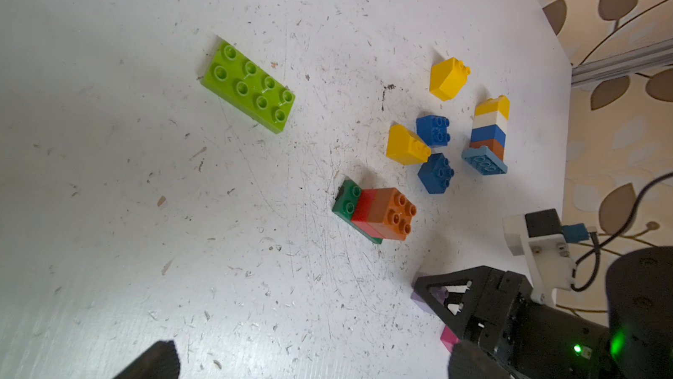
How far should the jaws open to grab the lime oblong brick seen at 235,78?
~3.4 centimeters
